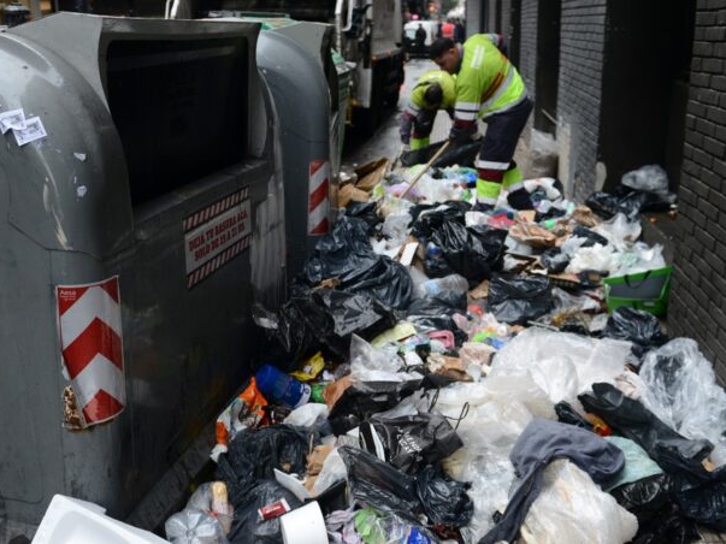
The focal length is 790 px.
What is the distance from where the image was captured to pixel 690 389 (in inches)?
146

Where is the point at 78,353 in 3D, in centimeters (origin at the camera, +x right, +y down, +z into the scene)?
(-80, 23, 219)

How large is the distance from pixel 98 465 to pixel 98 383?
27cm

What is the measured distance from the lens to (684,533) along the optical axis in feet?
9.71

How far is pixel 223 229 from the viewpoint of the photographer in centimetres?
306

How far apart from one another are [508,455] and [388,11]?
44.2 ft

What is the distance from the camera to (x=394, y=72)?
16102mm

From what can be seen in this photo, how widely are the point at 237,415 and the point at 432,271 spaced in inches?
89.7

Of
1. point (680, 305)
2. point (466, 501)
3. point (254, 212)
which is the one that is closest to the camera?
point (466, 501)

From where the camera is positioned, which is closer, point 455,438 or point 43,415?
point 43,415

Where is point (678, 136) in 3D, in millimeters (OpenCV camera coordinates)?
(2542, -1093, 6480)

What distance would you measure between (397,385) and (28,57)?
1900 mm

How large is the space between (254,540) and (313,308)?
1.36 m

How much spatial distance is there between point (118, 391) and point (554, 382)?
6.75ft

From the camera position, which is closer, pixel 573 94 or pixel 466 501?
pixel 466 501

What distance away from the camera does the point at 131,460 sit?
248 centimetres

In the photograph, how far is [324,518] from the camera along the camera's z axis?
2776 mm

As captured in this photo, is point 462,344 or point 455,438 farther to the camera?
point 462,344

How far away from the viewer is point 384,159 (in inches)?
324

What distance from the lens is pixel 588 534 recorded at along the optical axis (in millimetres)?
2620

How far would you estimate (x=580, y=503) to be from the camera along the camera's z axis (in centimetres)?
270

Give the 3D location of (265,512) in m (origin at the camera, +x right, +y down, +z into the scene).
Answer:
(-0.34, 0.83, 2.72)

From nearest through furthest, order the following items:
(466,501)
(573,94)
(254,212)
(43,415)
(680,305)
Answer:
(43,415)
(466,501)
(254,212)
(680,305)
(573,94)
